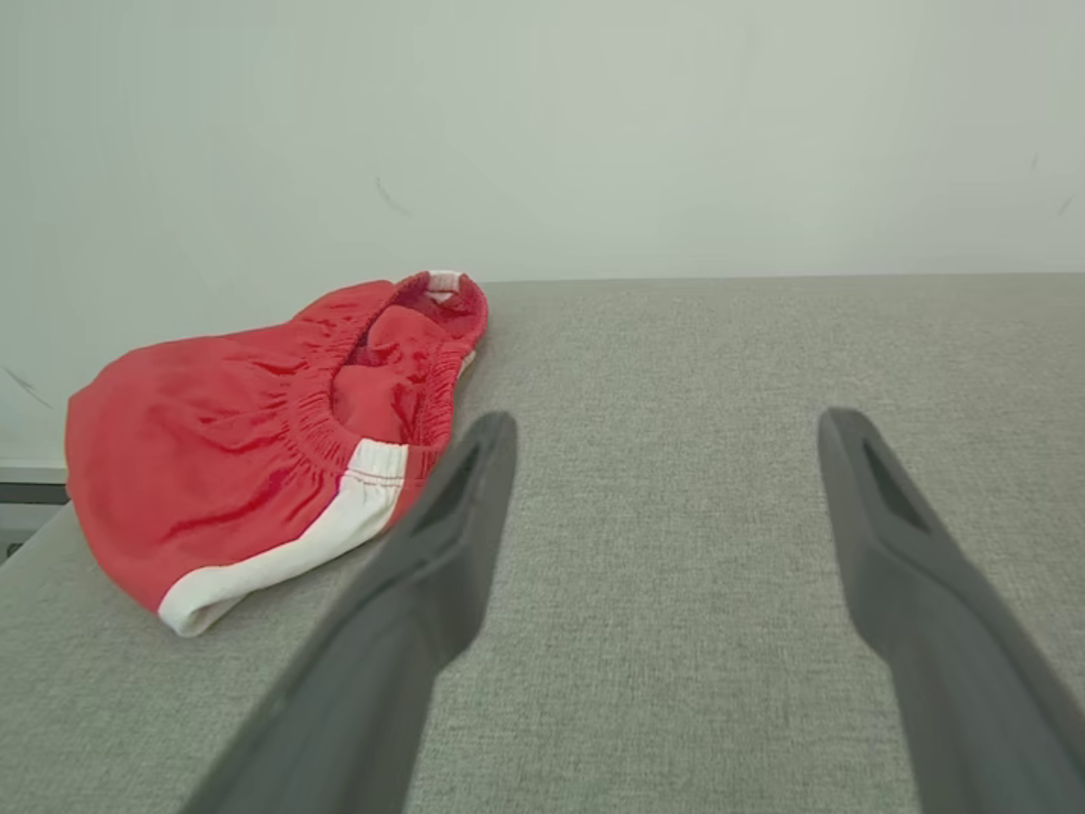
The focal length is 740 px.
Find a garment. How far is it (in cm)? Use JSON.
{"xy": [254, 438], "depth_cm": 31.6}
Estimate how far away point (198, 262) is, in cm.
69.6
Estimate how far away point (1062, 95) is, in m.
0.579
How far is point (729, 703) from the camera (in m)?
0.219
